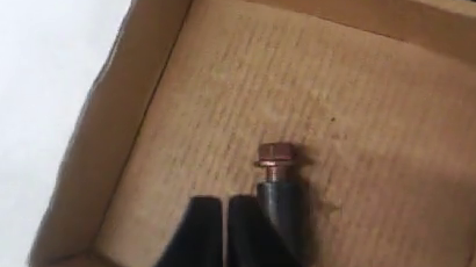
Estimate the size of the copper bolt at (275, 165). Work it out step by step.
Actual size ≈ 1.6 cm
Endpoints: (275, 142), (275, 180)
Size in the image = 180 - 142 = 38 px
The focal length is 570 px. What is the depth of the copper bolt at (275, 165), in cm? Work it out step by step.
Depth = focal length · actual size / size in the image = 570 · 1.6 / 38 = 24.0 cm
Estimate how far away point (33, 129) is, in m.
0.284
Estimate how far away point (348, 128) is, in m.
0.241
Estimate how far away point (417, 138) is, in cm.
23.3
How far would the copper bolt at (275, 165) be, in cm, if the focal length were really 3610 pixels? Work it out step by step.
Depth = focal length · actual size / size in the image = 3610 · 1.6 / 38 = 152.0 cm
